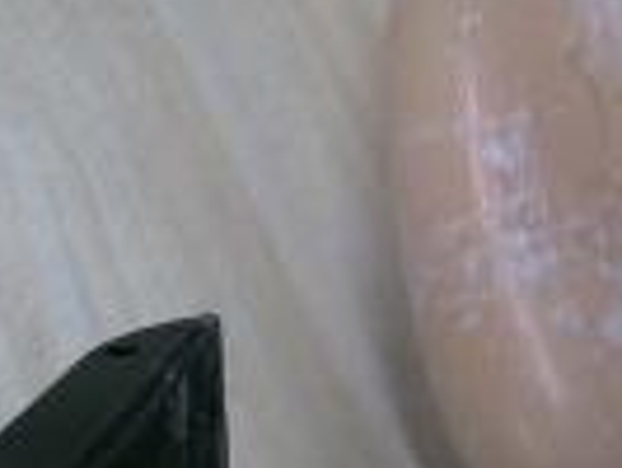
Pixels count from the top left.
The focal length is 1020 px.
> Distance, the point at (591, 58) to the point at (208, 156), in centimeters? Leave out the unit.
6.1
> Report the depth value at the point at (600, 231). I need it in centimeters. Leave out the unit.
11.6
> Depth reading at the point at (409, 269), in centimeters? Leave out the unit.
13.0
